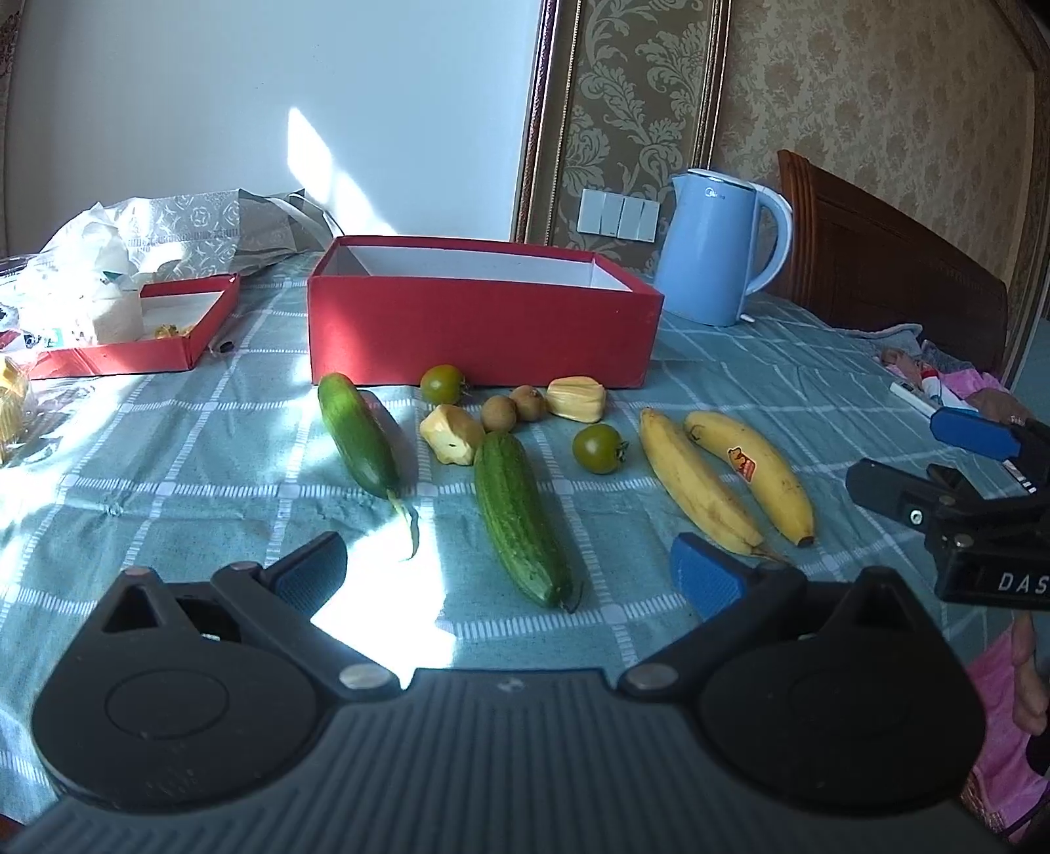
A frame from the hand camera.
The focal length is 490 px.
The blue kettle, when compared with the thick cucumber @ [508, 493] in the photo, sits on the right.
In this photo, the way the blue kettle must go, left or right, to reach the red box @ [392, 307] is left.
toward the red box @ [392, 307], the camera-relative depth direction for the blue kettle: closer
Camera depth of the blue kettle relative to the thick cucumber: farther.
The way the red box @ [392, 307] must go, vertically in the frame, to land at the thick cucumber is down.
